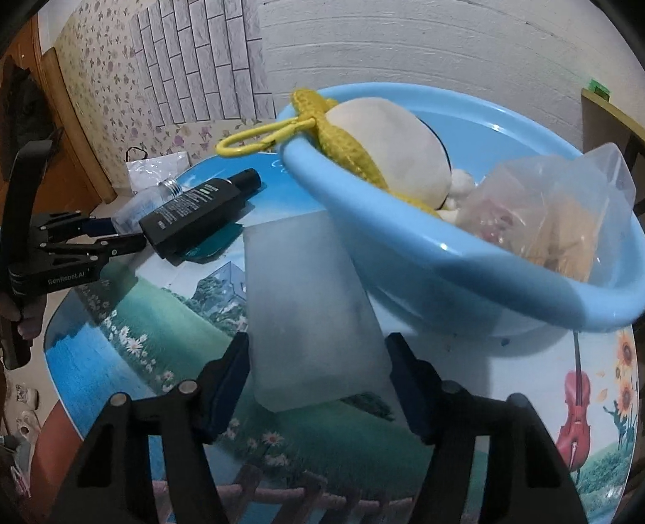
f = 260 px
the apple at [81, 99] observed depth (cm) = no apple in view
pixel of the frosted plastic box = [310, 309]
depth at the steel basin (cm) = not visible
